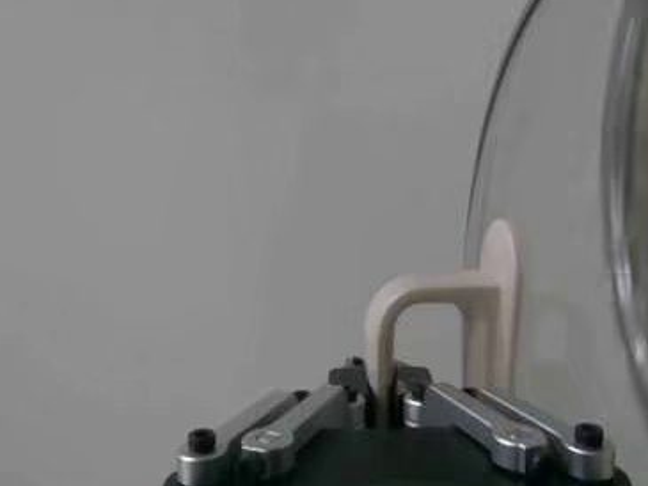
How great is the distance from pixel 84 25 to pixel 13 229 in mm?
205

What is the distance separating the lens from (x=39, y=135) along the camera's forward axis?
55.0cm

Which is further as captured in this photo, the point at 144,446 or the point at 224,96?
the point at 144,446

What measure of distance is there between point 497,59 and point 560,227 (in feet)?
0.498

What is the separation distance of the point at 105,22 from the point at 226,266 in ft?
0.800

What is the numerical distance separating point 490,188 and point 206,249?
26.1 centimetres

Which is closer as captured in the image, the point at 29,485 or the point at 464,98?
the point at 464,98

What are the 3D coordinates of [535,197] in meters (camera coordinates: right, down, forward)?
(0.182, -0.039, 0.493)

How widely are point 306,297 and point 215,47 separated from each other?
0.236 meters

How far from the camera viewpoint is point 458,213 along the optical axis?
0.506 metres

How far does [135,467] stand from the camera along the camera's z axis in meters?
0.591

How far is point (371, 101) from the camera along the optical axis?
500 mm

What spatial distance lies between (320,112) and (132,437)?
0.367 meters

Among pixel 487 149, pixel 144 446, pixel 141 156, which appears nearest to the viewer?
pixel 487 149

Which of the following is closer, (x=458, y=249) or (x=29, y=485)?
(x=458, y=249)

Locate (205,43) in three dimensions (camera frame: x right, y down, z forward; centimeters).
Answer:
(-10.4, -17.5, 51.3)

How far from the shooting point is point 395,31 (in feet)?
1.600

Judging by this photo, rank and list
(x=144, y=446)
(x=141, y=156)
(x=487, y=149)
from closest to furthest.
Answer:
(x=487, y=149) → (x=141, y=156) → (x=144, y=446)

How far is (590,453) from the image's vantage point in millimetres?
151

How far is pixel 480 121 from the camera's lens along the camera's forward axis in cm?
49.0

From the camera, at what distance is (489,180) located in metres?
0.492

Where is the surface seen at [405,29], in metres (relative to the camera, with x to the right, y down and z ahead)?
(0.069, -0.180, 0.486)

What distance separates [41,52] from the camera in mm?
537
